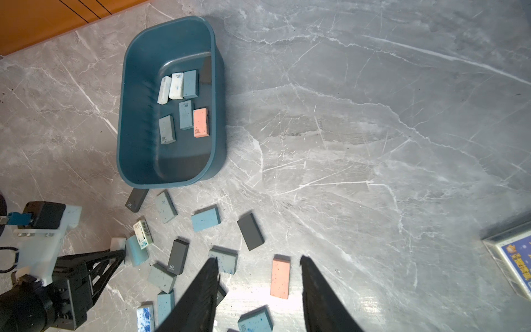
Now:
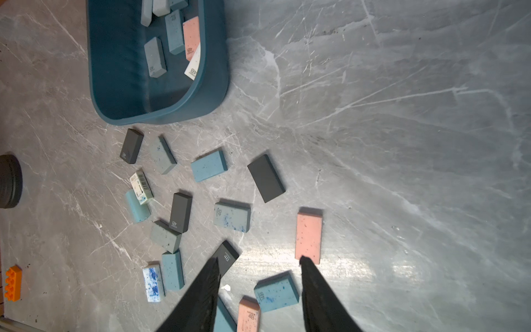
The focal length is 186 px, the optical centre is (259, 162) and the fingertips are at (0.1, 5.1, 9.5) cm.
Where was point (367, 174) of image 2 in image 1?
[319, 232]
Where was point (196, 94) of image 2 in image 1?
[209, 167]
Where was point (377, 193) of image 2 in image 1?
[326, 245]
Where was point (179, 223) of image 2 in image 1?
[177, 266]
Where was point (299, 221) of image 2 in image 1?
[274, 265]
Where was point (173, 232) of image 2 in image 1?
[170, 274]
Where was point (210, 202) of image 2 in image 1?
[205, 248]
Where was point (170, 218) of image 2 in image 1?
[168, 262]
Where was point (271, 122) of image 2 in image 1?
[255, 189]
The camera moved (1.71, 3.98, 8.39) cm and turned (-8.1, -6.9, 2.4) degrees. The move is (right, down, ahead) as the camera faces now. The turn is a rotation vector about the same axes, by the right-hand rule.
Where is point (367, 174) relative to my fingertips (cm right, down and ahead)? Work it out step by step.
Match in image 1: (319, 232)
Lens distortion: small, but non-square pixels can throw off triangulation
Depth by eye: about 17.8 cm
Right of the camera = (x - centre x) * depth / focal length = (367 - 259) * 17.8 / 186 = 10.3 cm
Down from the camera = (y - centre y) * depth / focal length = (174 - 162) * 17.8 / 186 = 1.1 cm
Offset = (right, down, depth) - fingertips = (10.3, 1.1, 17.8) - (0.1, 5.1, 9.5) = (10.2, -4.0, 8.3) cm
Between the fingers? no
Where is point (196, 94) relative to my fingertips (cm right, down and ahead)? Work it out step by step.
Match in image 1: (209, 167)
Lens distortion: small, but non-square pixels can throw off triangulation
Depth by eye: about 17.6 cm
Right of the camera: about -5.9 cm
Down from the camera: about -6.0 cm
Offset = (right, down, depth) - fingertips = (-5.9, -6.0, 17.6) - (0.1, 5.1, 9.5) = (-6.0, -11.1, 8.1) cm
Between the fingers? no
